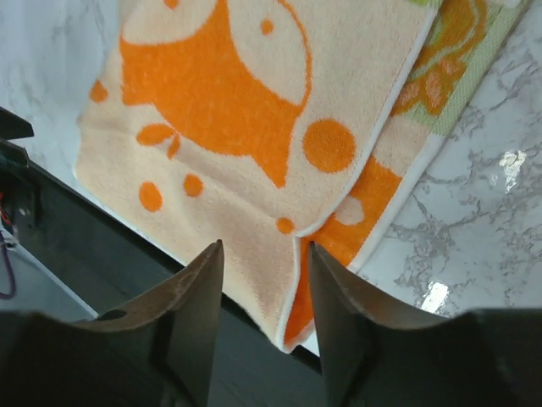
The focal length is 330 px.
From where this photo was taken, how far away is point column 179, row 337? Maybe 3.1 inches.
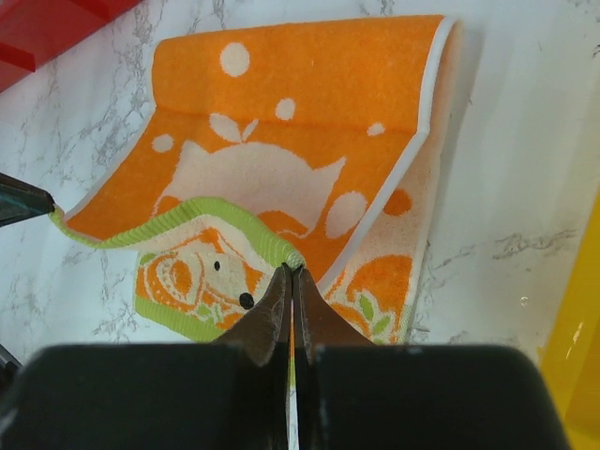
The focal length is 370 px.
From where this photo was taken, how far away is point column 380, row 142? Maybe 8.7 inches.
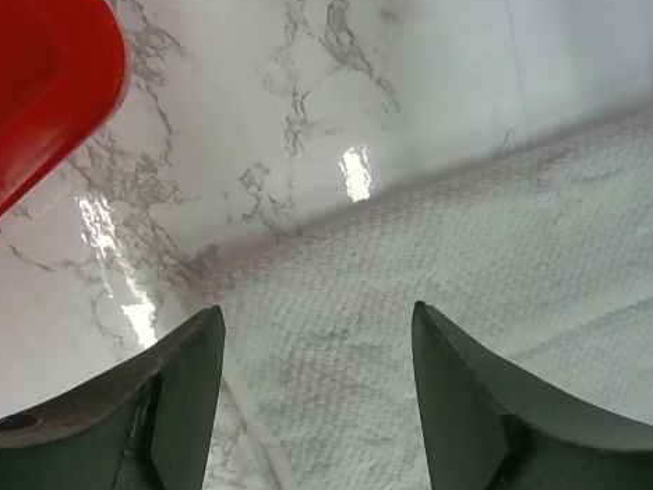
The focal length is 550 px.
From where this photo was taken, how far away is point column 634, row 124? Maybe 9.8 inches.
